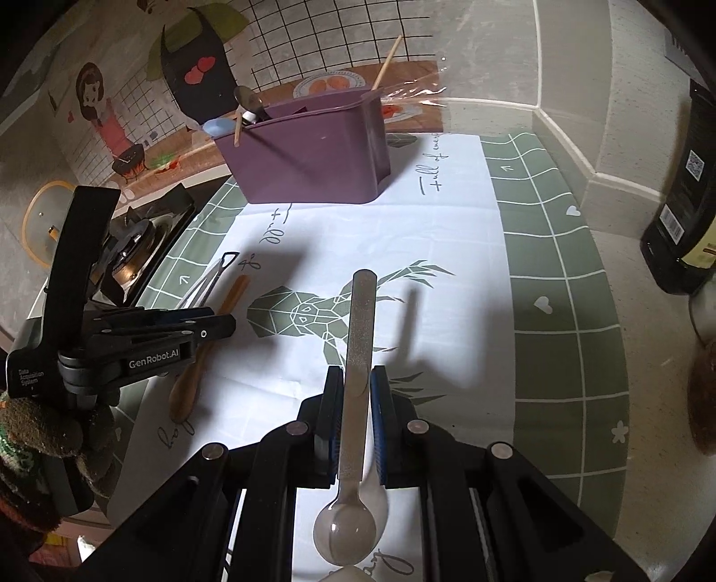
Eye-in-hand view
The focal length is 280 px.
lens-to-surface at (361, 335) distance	138mm
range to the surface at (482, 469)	62mm
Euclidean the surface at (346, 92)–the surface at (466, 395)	299mm
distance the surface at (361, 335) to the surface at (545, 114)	376mm
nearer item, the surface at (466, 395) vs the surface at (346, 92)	the surface at (466, 395)
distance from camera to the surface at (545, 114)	235mm
